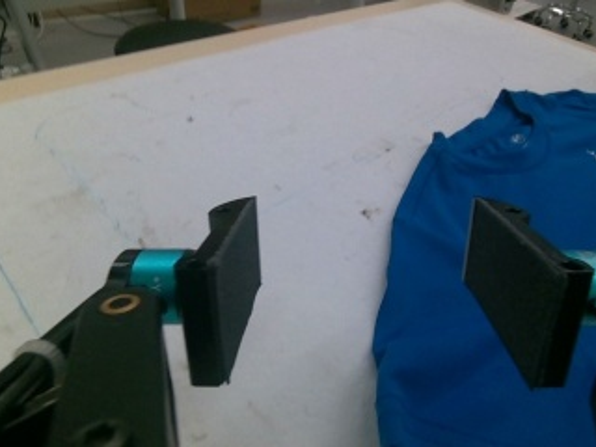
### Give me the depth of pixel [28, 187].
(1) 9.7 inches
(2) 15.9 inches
(1)

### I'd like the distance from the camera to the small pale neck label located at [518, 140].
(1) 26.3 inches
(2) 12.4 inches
(2)

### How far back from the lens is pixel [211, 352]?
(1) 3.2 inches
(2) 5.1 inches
(1)

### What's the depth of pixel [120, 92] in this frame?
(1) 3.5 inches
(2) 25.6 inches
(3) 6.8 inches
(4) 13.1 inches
(4)

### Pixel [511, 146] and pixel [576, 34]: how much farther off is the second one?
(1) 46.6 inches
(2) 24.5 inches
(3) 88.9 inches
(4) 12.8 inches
(3)

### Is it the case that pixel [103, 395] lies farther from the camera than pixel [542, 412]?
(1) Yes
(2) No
(2)

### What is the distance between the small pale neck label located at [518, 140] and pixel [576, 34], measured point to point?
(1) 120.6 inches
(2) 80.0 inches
(1)

